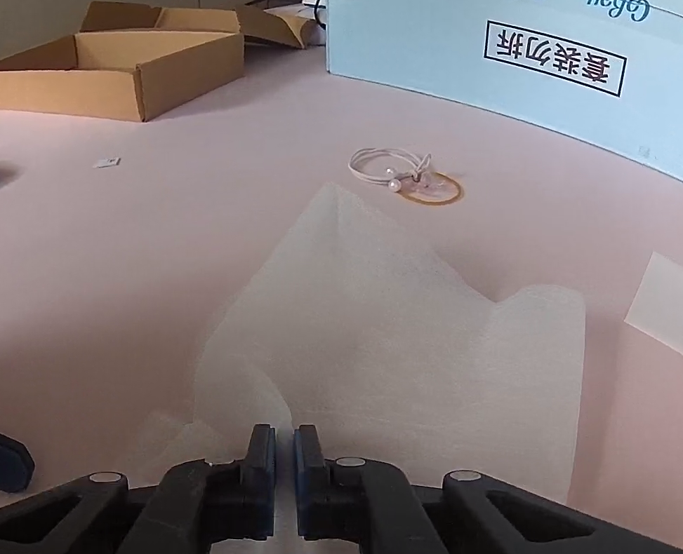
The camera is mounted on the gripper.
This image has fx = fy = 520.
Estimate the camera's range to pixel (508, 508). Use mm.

79 millimeters

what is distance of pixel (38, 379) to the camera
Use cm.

18.4 centimeters

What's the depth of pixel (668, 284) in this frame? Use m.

0.260 meters

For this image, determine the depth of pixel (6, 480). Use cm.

13.6 centimeters

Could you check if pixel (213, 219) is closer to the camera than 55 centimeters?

Yes

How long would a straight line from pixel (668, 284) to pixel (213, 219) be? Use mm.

264 millimeters

